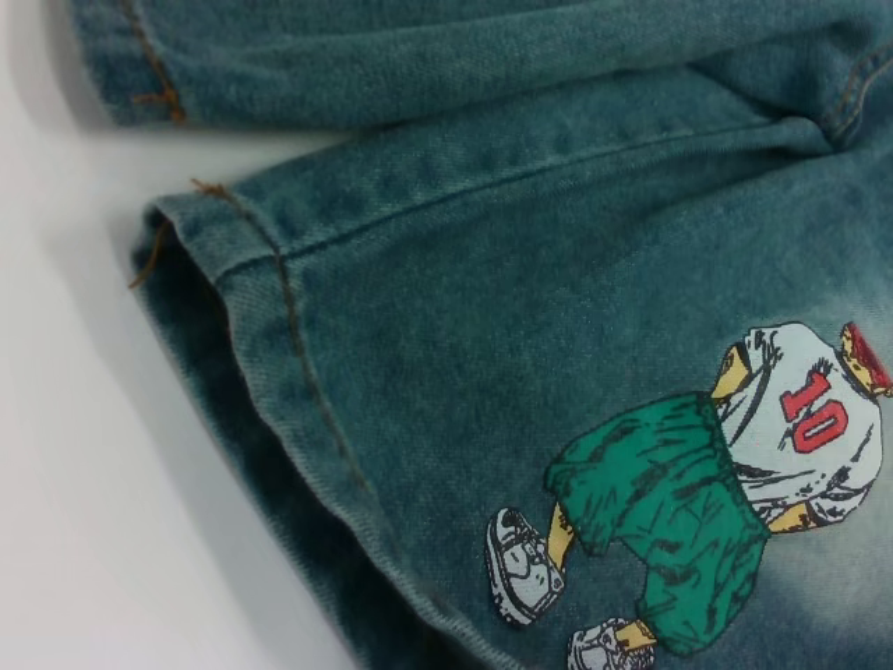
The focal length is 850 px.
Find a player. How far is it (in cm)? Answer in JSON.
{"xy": [726, 489], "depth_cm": 23.5}
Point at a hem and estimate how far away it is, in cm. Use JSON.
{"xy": [267, 293], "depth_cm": 18.1}
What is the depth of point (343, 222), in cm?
19.7
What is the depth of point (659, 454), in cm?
22.8
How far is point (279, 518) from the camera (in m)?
0.176
